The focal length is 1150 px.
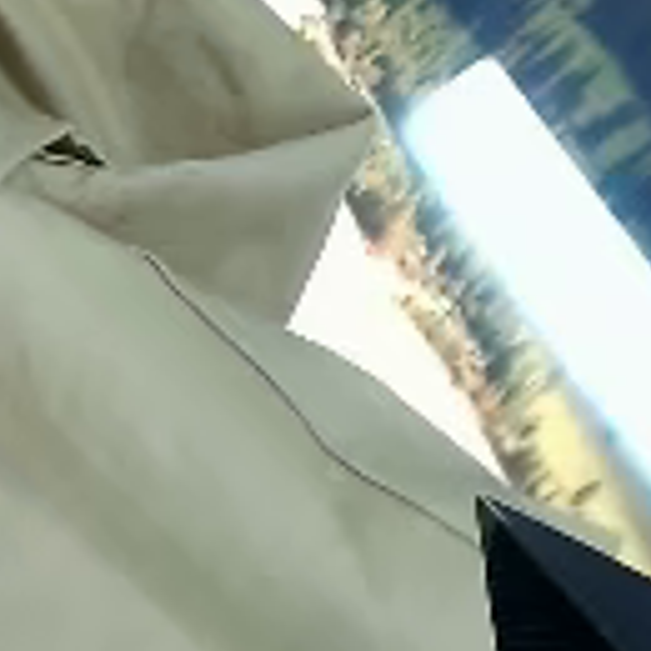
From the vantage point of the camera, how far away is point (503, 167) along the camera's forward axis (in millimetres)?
547

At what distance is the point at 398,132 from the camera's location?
54.0 cm

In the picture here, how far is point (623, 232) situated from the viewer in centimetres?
54.9

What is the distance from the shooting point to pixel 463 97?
21.51 inches

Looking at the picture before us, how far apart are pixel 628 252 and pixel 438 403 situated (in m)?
0.114

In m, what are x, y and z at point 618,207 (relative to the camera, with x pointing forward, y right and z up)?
(0.550, 0.134, 0.054)

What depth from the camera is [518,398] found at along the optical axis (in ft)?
1.743

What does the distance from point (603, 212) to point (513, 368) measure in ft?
0.276

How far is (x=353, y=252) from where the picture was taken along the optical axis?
52.9 centimetres

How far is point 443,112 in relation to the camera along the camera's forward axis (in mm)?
545

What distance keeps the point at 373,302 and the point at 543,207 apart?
0.092 metres

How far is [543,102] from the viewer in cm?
55.0

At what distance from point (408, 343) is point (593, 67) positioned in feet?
0.510

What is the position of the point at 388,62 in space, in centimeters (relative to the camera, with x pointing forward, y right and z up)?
(54.2, 2.8, 12.1)

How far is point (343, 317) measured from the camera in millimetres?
523

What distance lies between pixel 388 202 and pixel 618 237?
0.354 ft

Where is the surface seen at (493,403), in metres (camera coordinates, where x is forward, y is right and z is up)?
(0.529, 0.076, -0.035)
